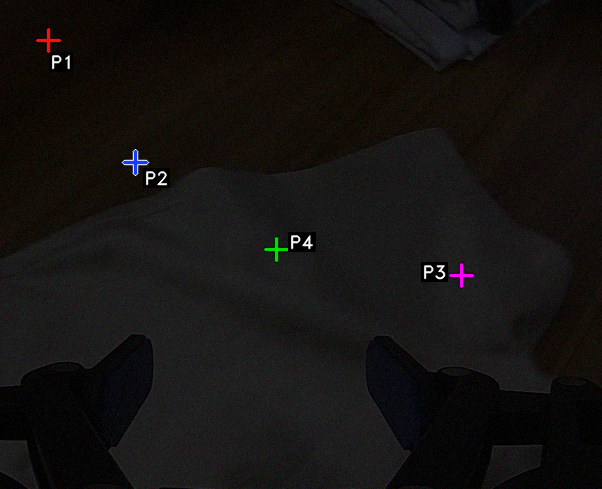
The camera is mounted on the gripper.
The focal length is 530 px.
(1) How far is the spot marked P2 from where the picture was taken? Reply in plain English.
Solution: The spot marked P2 is at a depth of 11.0 in.
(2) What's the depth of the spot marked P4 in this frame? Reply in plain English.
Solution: Relative to the camera, the spot marked P4 sits at a depth of 10.1 in.
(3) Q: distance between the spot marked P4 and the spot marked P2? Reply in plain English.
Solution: The distance from the spot marked P4 to the spot marked P2 is 3.7 in.
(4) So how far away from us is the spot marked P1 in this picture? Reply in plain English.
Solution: The camera sees the spot marked P1 at a depth of 11.2 in.
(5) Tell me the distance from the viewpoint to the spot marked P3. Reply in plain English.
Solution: From the viewpoint of this photo, the spot marked P3 is 10.2 in away.
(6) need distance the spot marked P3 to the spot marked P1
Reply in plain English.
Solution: The Euclidean distance from the spot marked P3 to the spot marked P1 measures 10.8 in.
